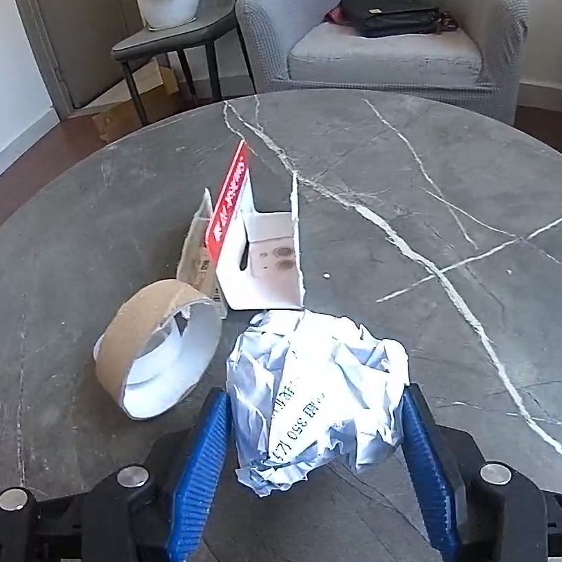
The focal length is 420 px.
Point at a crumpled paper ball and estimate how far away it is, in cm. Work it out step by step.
Pixel: (314, 391)
Opposite edges: (231, 407), (405, 388)
Apparent size = √((405 − 231)² + (407 − 388)²) = 175 px
Physical size ≈ 4.8 cm
Distance from the camera = focal length × physical size / apparent size = 420 × 4.8 / 175 = 11.5 cm
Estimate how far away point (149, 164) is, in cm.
30.8
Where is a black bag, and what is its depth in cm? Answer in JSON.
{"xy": [386, 5], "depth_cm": 102.7}
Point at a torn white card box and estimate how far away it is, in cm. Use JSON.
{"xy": [262, 249], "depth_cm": 21.5}
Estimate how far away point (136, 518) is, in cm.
6.7
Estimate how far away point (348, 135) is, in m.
0.30
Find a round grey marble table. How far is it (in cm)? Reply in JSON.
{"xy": [554, 204], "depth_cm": 22.1}
